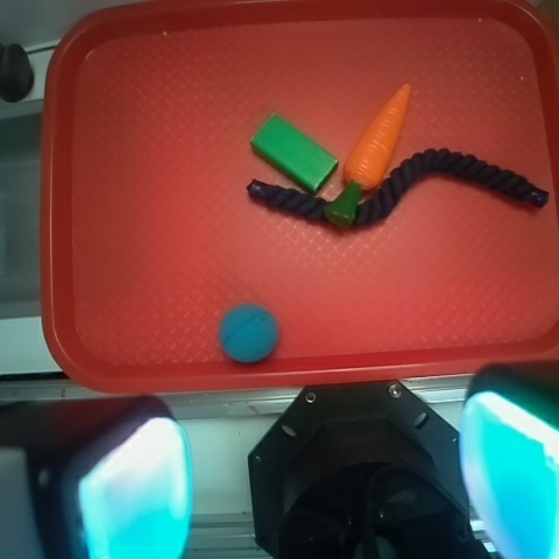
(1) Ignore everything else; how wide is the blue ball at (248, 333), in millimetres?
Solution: 40 mm
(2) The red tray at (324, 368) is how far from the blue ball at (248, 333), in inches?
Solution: 2.4 in
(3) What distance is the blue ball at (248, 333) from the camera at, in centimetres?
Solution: 25.6 cm
